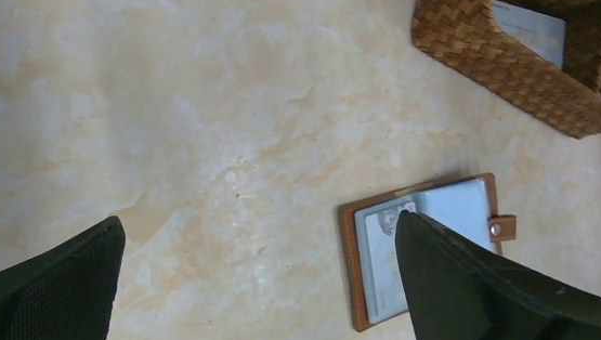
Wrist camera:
Of the surface at <13, 295> and the surface at <269, 73>, the one sitting further away is the surface at <269, 73>.
In camera coordinates, the surface at <338, 59> has a depth of 37 cm.
Along the camera's viewing axis, the surface at <100, 142> is 28 cm out.
The picture puts the surface at <290, 34> at a depth of 35 cm.
The surface at <325, 316> sits 37 cm from the camera.
